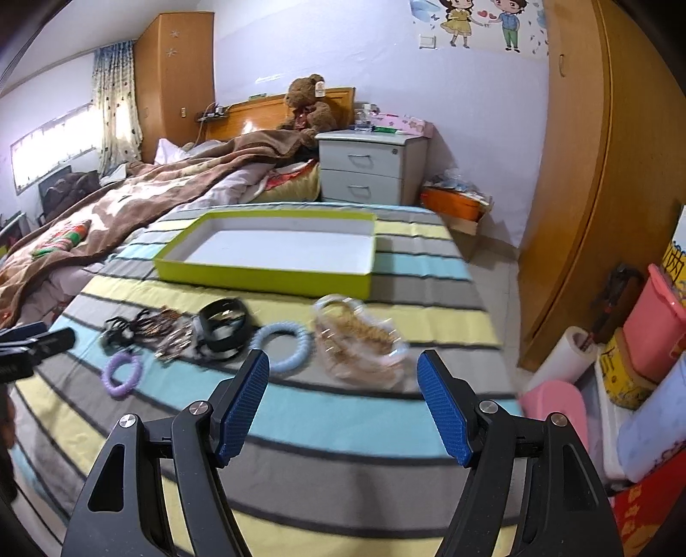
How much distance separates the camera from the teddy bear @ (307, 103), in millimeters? I'd estimate 1104 mm.
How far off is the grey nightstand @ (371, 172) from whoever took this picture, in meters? It's about 1.015 m away.
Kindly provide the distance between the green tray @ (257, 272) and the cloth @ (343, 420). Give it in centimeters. Looks like 16.6 cm.
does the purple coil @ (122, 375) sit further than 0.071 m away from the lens yes
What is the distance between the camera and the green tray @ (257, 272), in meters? Roughly 0.259 m.
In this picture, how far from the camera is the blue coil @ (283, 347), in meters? Maybe 0.220 m.
